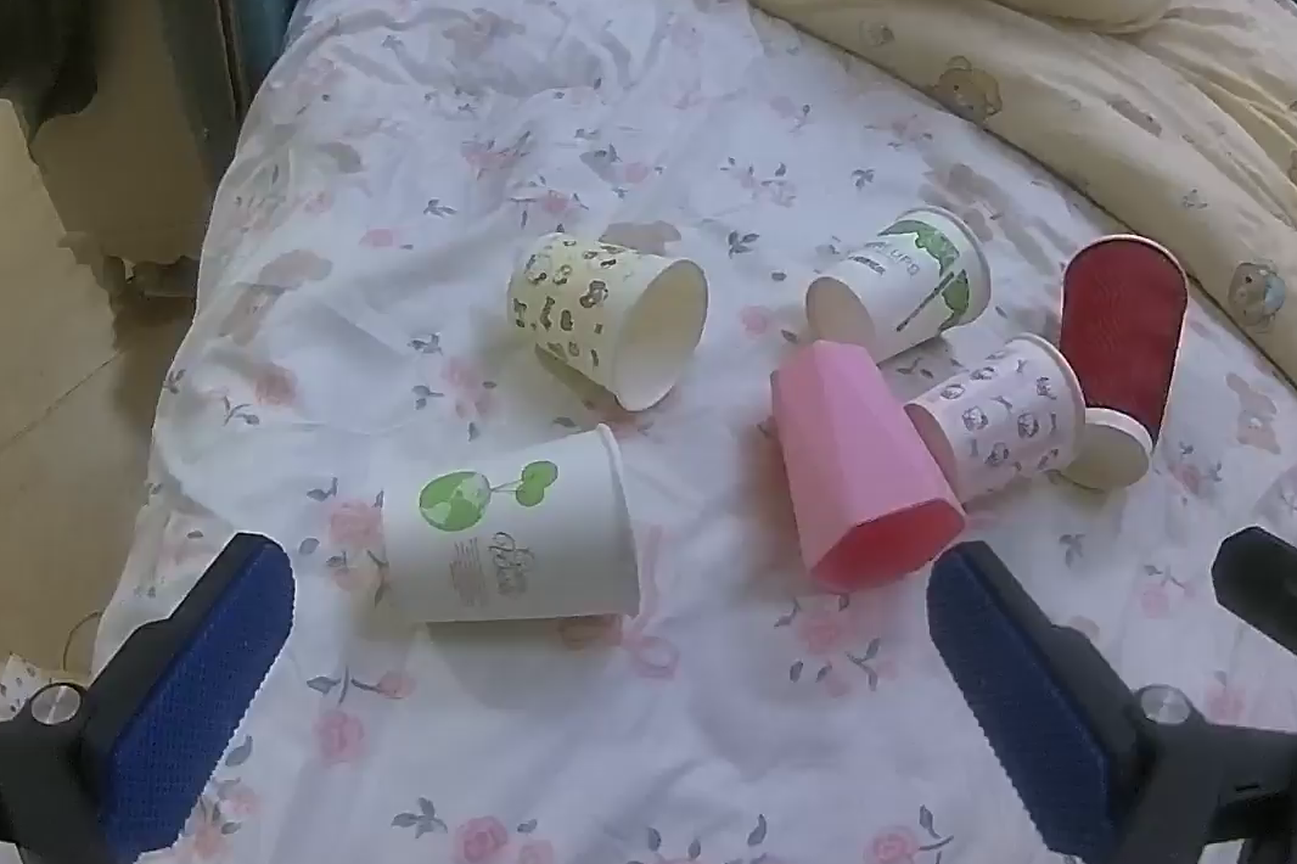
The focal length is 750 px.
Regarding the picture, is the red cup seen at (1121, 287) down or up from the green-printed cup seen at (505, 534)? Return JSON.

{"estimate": "up"}

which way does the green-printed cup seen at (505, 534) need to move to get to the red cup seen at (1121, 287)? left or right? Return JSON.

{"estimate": "right"}

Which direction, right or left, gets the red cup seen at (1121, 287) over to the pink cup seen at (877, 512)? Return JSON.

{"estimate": "left"}

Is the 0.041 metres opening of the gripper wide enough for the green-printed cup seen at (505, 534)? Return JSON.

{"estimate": false}

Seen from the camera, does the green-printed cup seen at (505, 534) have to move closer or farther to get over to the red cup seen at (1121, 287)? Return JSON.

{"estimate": "farther"}

